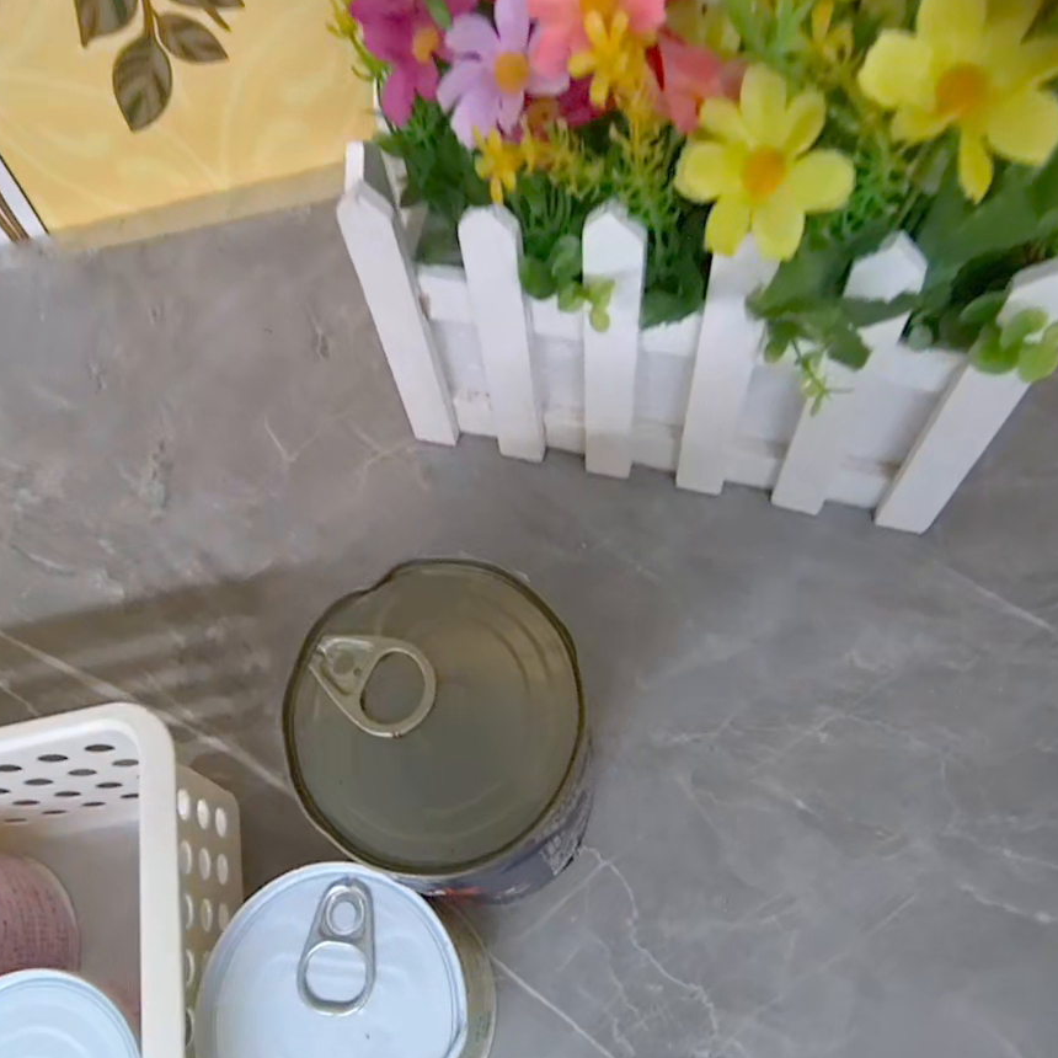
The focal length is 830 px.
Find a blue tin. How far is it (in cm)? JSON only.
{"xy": [432, 716], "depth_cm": 19.7}
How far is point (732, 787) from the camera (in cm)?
28.8
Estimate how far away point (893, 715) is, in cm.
28.9
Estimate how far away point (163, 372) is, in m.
0.381
